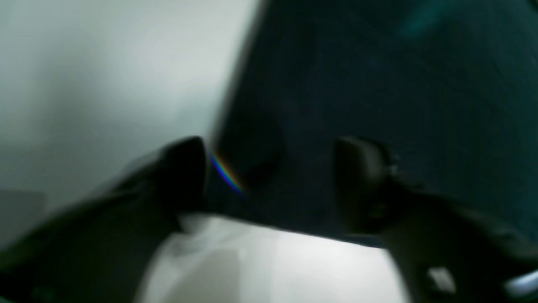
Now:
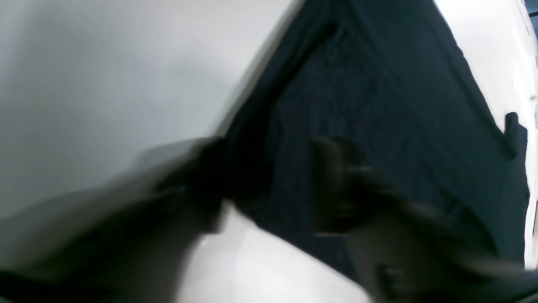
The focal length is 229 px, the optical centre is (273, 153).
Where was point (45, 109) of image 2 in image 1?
out of view
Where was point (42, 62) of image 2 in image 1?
out of view
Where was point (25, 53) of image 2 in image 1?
out of view
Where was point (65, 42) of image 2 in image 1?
out of view
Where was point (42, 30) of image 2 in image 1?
out of view
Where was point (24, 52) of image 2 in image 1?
out of view
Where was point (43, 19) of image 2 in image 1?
out of view
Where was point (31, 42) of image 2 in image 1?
out of view
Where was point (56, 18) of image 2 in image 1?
out of view
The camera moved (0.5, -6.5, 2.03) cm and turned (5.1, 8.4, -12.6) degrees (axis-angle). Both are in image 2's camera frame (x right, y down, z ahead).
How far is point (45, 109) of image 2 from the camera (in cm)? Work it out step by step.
Same point in image 1: out of view, so can't triangulate
Depth by eye ≈ 7.7 cm
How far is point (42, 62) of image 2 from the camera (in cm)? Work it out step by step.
Same point in image 1: out of view, so can't triangulate
Depth by eye ≈ 7.7 cm
